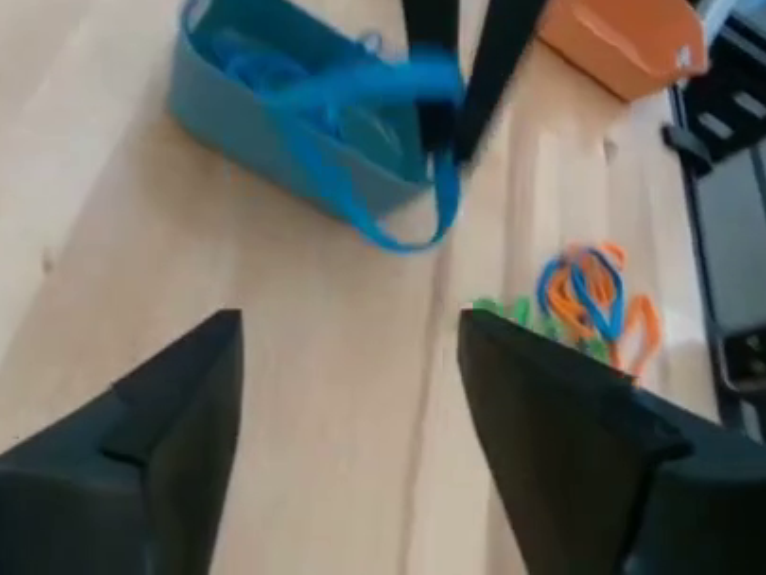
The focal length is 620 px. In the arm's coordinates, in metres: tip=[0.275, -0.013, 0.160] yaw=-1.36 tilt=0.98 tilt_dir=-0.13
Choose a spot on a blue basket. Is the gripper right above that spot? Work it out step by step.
Blue basket: at (239, 10)
Where the gripper would land: (135, 491)
Gap right in the image: about 0.016 m
Gap up in the image: about 0.252 m
Image right, in the arm's axes = (cos(yaw), sin(yaw)) = (cos(-1.36), sin(-1.36)) = (0.209, -0.978)
Image up, in the arm's axes = (-sin(yaw), cos(yaw)) = (0.978, 0.209)
Move = gap right * image right + gap up * image up = 0.016 * (0.209, -0.978) + 0.252 * (0.978, 0.209) = (0.250, 0.037) m
New position = tip + move = (0.275, -0.013) + (0.250, 0.037) = (0.525, 0.024) m
Length of the move = sqrt(0.250^2 + 0.037^2) = 0.253 m
Lined up (within 0.02 m)? 0.253 >= 0.02, so no
